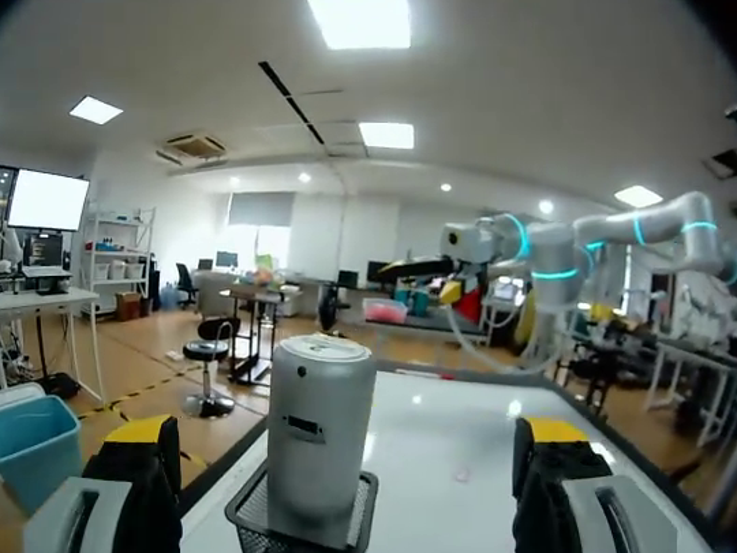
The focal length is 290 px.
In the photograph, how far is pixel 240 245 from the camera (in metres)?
4.92

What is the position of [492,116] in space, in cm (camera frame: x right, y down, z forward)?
(121.9, -157.3, 233.3)

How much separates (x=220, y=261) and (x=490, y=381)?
17.128 feet

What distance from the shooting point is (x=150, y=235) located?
12.052 ft

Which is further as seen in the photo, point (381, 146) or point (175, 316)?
point (175, 316)

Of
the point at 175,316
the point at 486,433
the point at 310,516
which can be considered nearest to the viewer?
the point at 310,516

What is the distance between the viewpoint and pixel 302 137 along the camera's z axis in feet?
10.88

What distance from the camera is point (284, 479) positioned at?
0.11 meters

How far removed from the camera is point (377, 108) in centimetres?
256.0

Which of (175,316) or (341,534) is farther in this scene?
(175,316)

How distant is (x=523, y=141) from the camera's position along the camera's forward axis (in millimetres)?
2626

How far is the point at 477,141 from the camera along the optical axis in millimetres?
2929

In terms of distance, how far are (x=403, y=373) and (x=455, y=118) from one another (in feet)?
8.99

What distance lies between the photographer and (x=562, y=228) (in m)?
0.47

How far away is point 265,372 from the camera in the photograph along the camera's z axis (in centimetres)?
241.2

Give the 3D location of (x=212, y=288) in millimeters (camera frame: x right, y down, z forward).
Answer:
(-2389, 160, 3978)

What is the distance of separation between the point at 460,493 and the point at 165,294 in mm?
5310

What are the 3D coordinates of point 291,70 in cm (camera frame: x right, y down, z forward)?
(-60.9, -175.8, 192.3)

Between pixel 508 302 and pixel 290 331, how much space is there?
144.44 inches

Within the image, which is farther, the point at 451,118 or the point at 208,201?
the point at 208,201

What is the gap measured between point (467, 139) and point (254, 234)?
12.621 feet

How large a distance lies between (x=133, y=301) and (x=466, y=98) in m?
4.78

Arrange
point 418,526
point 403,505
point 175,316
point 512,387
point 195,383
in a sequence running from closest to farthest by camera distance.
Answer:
point 418,526, point 403,505, point 512,387, point 195,383, point 175,316
